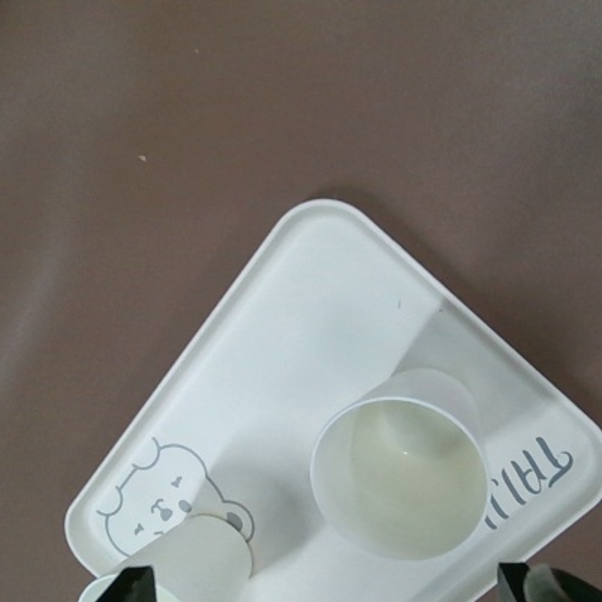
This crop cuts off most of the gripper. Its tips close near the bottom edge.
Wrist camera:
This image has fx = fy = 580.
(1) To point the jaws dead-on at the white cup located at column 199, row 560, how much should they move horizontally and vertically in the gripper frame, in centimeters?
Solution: It's 7.9 cm left and 6.9 cm down in the gripper's frame.
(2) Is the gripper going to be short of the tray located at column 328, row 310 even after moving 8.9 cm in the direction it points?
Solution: Yep
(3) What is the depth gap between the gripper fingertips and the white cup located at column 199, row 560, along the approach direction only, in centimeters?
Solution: Around 15.2 cm forward.
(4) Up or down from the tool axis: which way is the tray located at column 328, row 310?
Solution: To aim directly at the tray located at column 328, row 310, the end effector must shift, in its own frame, up.
